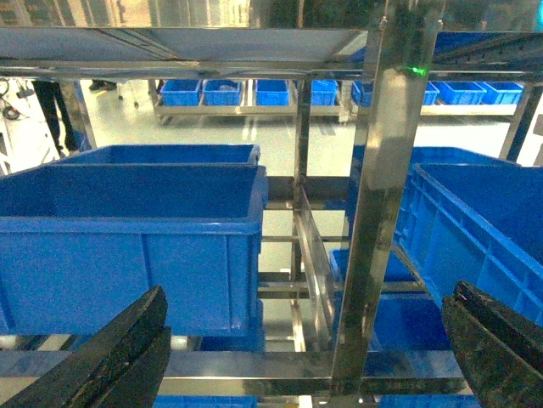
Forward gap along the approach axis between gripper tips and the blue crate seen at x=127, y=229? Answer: 25.2 cm
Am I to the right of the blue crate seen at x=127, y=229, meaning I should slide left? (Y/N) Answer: Y
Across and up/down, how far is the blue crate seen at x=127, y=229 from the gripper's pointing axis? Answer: 18.0 cm to the left, 14.3 cm down
